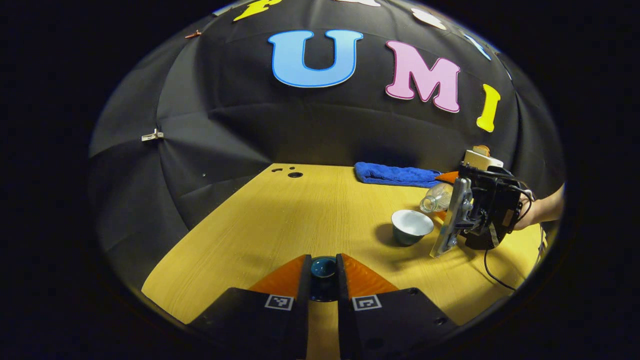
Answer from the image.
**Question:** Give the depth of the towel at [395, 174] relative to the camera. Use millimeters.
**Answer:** 587 millimeters

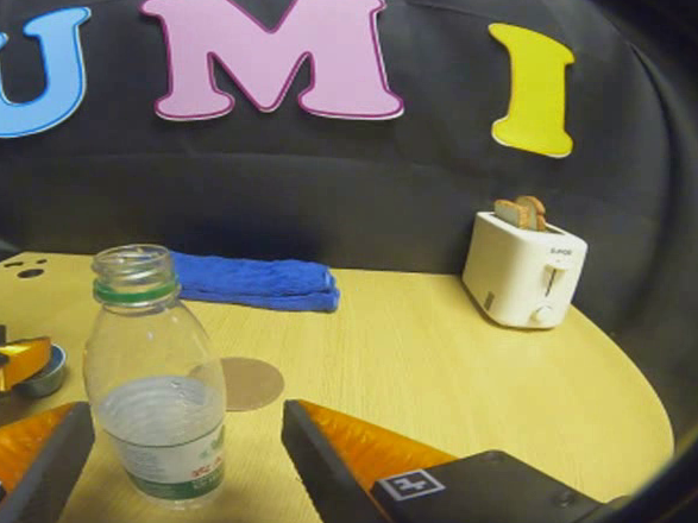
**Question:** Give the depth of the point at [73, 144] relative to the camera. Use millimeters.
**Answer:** 413 millimeters

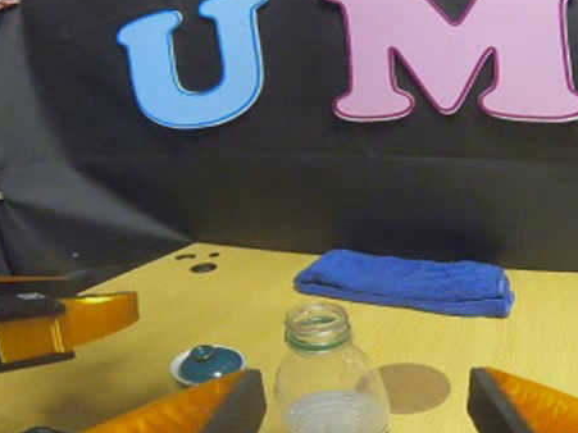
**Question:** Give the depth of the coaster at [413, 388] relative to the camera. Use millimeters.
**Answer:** 354 millimeters

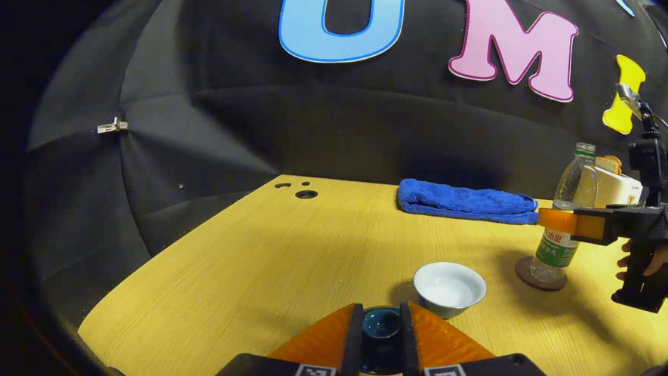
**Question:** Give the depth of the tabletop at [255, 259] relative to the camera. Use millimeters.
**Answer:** 346 millimeters

